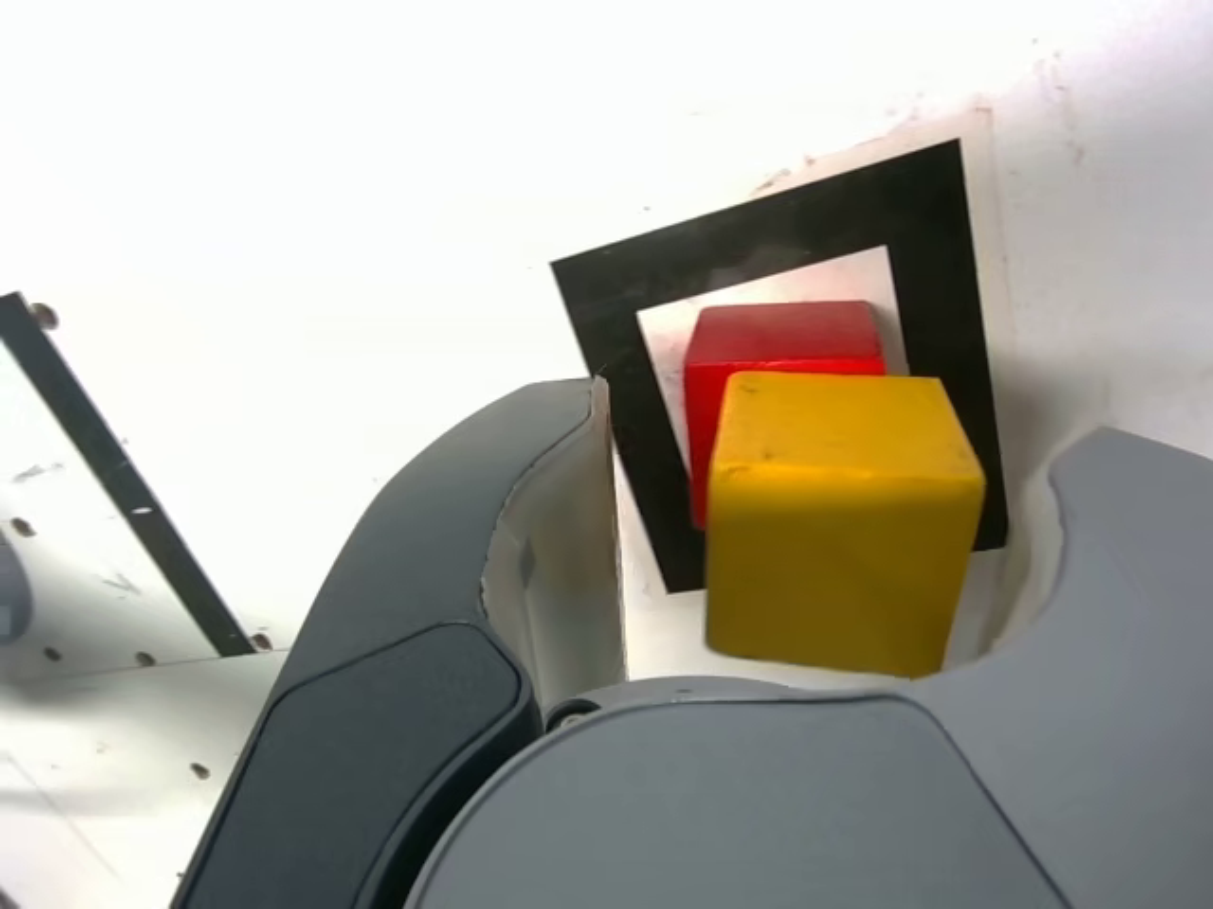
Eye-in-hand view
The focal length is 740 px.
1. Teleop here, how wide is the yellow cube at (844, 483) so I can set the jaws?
3.9 centimeters
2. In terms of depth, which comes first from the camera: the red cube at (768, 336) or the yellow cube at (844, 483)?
the yellow cube
